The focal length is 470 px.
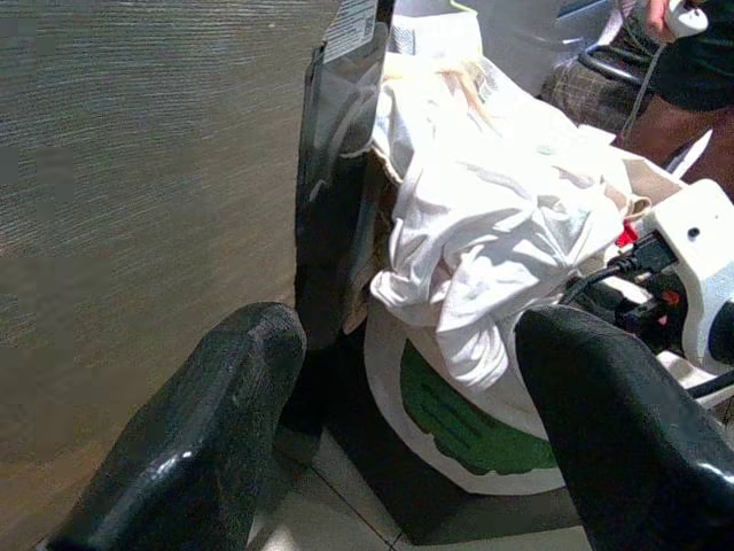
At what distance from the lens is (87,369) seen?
219 millimetres

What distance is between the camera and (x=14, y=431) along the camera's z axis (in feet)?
0.67

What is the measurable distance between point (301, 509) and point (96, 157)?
81.7cm

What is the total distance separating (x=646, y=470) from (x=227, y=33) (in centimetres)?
19.7

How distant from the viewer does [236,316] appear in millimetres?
86

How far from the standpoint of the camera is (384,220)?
44.6 centimetres

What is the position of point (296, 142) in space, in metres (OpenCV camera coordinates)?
(-0.045, -0.076, 0.267)

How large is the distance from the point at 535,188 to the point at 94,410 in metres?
0.33

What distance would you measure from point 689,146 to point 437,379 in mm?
1061

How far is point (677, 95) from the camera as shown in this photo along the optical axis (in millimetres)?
1017

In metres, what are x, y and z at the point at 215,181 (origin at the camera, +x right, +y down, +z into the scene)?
(-0.077, -0.045, 0.223)

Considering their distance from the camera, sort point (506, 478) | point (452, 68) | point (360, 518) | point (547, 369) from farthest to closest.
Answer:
point (360, 518) → point (506, 478) → point (452, 68) → point (547, 369)

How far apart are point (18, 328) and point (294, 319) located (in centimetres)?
14.6

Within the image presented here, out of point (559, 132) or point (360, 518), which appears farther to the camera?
point (360, 518)

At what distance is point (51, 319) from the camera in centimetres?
18.7

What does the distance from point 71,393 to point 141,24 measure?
6.63 inches

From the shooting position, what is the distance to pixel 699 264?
0.26 metres

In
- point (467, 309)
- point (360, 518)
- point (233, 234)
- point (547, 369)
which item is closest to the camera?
point (547, 369)

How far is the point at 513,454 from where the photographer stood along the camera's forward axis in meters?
0.49

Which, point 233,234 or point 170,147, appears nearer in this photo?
point 170,147

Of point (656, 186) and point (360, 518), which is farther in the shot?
point (360, 518)

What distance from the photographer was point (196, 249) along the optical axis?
238 mm

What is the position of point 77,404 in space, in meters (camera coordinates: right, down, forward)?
(-0.147, 0.064, 0.226)
